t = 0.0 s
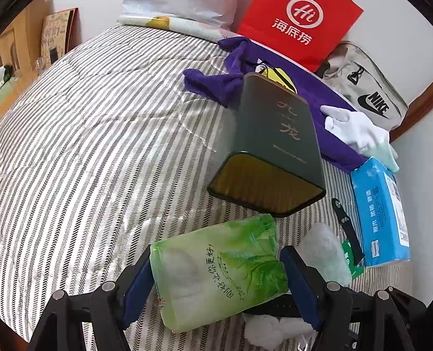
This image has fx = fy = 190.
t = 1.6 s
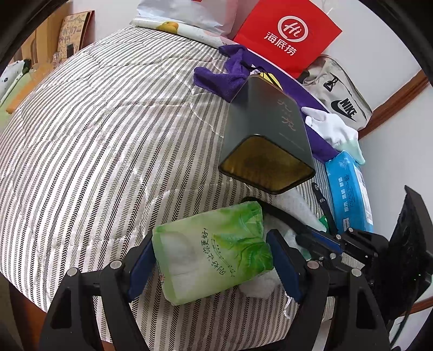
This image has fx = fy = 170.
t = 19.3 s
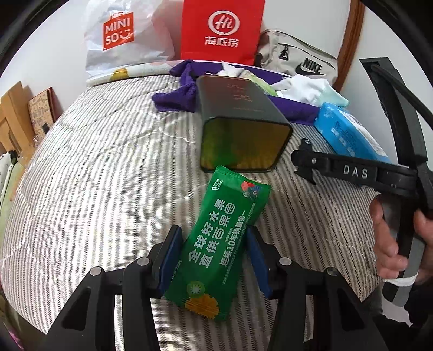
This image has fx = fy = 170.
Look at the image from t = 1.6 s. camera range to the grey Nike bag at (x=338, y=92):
13.9 inches
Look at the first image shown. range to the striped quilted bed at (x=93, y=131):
6.0 inches
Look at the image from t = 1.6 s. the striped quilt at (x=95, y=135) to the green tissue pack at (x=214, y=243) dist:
5.5 inches
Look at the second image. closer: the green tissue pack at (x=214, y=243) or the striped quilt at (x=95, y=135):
the green tissue pack
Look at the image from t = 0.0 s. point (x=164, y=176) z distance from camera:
6.1 inches
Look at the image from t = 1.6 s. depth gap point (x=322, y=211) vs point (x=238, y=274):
4.9 inches
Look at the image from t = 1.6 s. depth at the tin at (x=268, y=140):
4.5 inches
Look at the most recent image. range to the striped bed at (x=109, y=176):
5.8 inches
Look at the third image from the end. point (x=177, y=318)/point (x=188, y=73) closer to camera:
point (x=177, y=318)
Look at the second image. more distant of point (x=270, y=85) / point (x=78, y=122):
point (x=270, y=85)
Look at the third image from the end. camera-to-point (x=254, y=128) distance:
4.8 inches
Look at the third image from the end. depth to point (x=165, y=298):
3.1 inches
